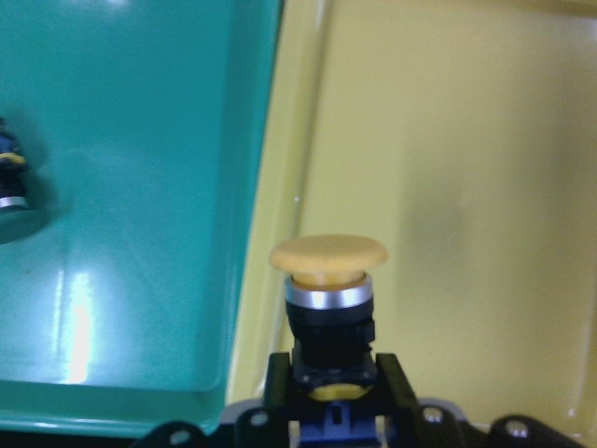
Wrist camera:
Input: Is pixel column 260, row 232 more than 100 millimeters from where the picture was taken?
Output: yes
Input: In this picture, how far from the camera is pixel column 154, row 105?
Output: approximately 279 millimeters
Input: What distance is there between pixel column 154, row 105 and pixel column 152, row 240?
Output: approximately 86 millimeters
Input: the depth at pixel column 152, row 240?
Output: approximately 277 millimeters
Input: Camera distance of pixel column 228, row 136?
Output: approximately 279 millimeters
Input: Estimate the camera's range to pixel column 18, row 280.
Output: approximately 274 millimeters
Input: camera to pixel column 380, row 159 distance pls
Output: approximately 282 millimeters
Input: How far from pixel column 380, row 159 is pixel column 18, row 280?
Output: approximately 244 millimeters
